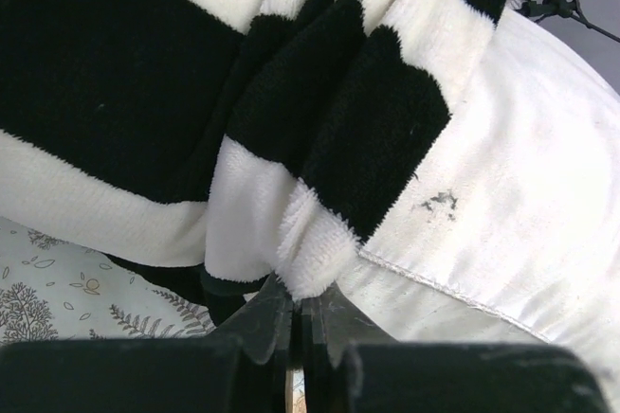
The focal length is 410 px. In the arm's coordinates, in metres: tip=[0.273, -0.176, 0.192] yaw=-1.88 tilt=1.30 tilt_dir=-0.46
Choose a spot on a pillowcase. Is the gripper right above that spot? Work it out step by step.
Pillowcase: at (97, 111)
Spot straight below the gripper: (305, 269)
Offset right in the image ≈ -0.076 m
Offset up in the image ≈ 0.034 m
Image right, in the arm's axes = (cos(yaw), sin(yaw)) = (cos(-1.88), sin(-1.88)) = (-0.304, -0.953)
Image up, in the arm's axes = (-sin(yaw), cos(yaw)) = (0.953, -0.304)
Move = offset right * image right + offset up * image up = -0.076 * (-0.304, -0.953) + 0.034 * (0.953, -0.304) = (0.056, 0.062) m
Target = tip + move = (0.273, -0.176) + (0.056, 0.062) = (0.329, -0.114) m
Length of the move = sqrt(0.056^2 + 0.062^2) = 0.084 m
Lined up (within 0.02 m)? 0.084 >= 0.02, so no
